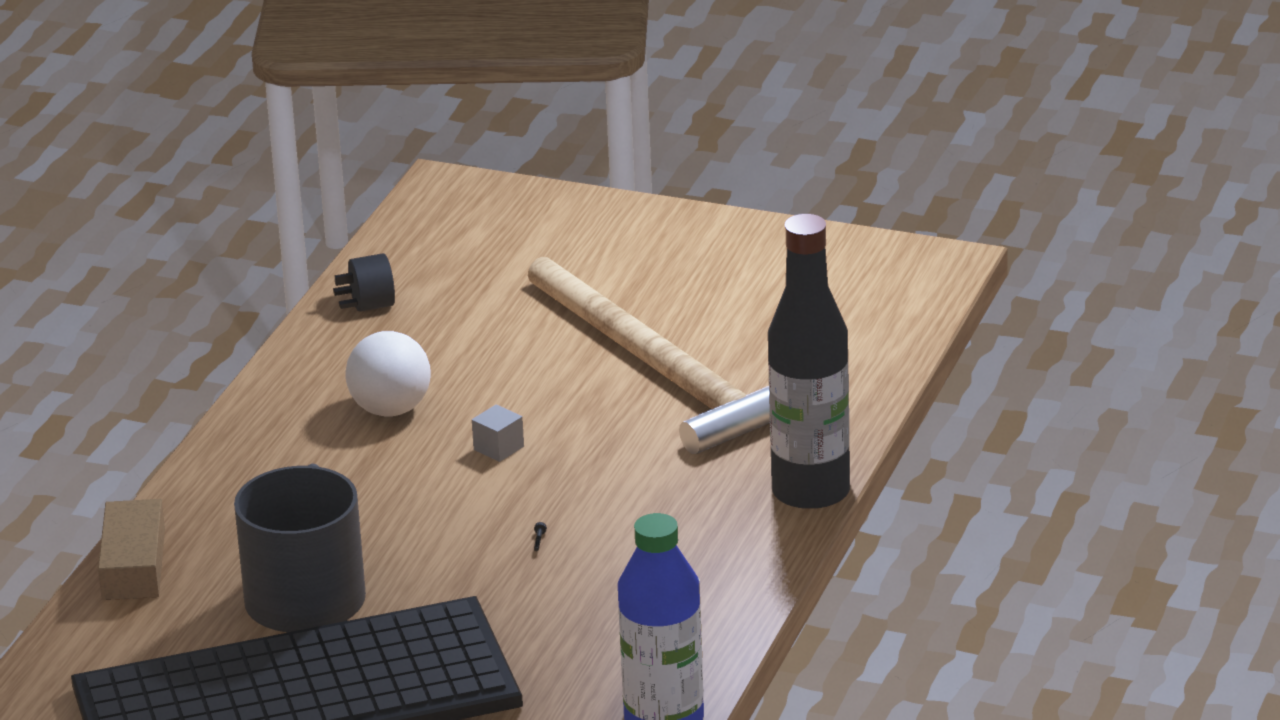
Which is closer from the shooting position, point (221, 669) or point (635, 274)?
point (221, 669)

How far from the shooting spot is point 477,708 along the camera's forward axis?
3.11m

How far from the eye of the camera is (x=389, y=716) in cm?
310.0

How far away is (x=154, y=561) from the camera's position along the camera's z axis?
325.1 cm

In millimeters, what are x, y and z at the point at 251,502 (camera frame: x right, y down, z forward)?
(-285, 105, 3236)

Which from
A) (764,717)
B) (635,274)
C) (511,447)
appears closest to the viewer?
(511,447)

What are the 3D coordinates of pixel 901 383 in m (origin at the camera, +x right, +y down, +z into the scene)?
(0.206, 0.019, 3.477)

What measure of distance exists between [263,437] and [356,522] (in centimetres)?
25.9

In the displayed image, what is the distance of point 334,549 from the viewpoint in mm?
3190

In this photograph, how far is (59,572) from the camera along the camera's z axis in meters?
4.87

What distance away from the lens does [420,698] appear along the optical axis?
3112mm

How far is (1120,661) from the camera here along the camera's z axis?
465.2 cm

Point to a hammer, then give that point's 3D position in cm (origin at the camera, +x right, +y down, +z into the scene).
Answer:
(662, 357), at (1.8, -0.2, 348.3)

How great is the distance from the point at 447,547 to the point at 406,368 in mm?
185

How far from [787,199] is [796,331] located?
2.27 meters

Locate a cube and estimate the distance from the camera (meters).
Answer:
[497, 433], 3.388 meters

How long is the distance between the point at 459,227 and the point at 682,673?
751 millimetres

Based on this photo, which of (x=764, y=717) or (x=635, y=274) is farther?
(x=764, y=717)

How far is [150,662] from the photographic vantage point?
3161 millimetres
